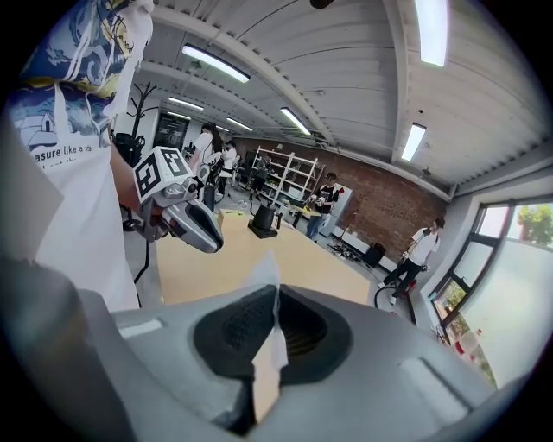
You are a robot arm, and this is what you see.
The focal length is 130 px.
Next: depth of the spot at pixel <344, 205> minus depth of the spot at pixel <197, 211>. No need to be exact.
10 feet

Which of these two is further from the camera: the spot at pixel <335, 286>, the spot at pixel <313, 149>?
The spot at pixel <313, 149>

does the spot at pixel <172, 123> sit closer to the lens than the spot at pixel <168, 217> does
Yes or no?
No

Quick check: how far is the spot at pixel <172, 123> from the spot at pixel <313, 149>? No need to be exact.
21 feet

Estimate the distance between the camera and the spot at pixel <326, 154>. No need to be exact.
13 feet

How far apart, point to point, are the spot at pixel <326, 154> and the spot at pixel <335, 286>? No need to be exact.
14 feet

